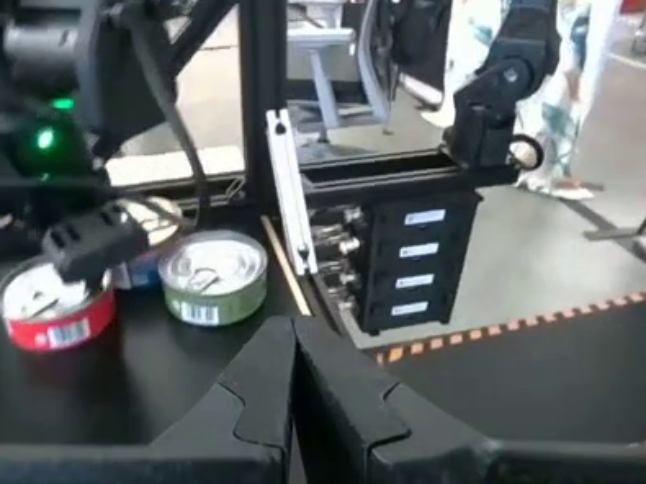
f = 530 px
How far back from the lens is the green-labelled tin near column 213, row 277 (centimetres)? The depth is 40.9 cm.
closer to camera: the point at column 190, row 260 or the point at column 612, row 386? The nearer one is the point at column 190, row 260.
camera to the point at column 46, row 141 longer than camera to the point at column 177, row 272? No.
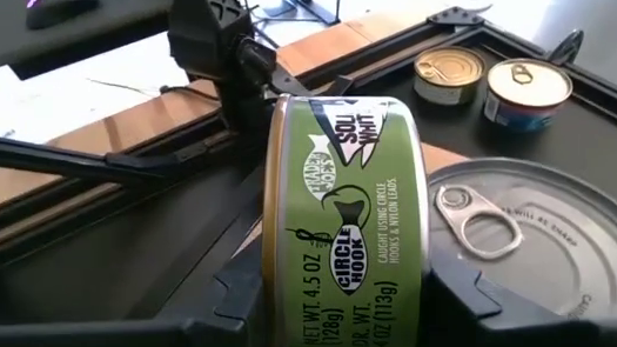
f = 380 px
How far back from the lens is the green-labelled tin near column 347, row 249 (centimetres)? The depth is 7.8 cm.
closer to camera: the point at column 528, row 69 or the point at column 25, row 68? The nearer one is the point at column 528, row 69.
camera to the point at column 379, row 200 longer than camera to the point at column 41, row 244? No.
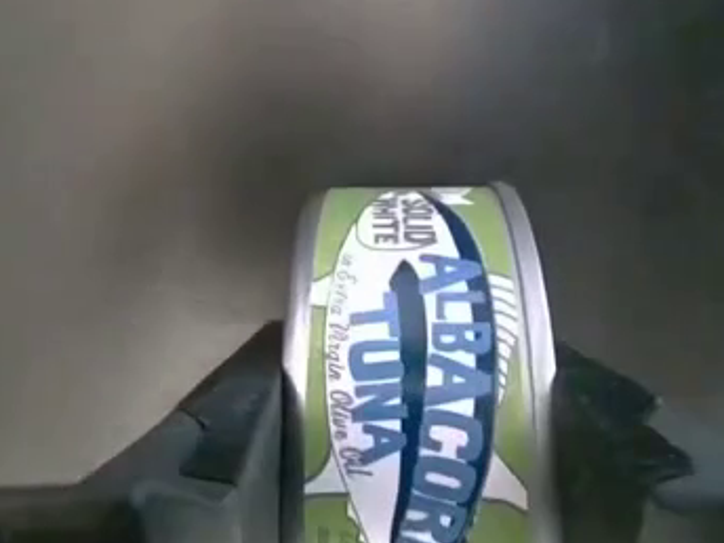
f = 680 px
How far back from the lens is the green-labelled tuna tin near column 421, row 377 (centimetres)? The depth is 8.5 cm.
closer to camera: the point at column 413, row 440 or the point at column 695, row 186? The nearer one is the point at column 413, row 440.
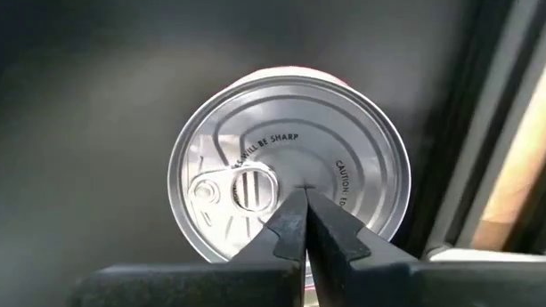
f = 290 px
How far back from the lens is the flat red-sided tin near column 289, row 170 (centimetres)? The depth is 11.2 cm.
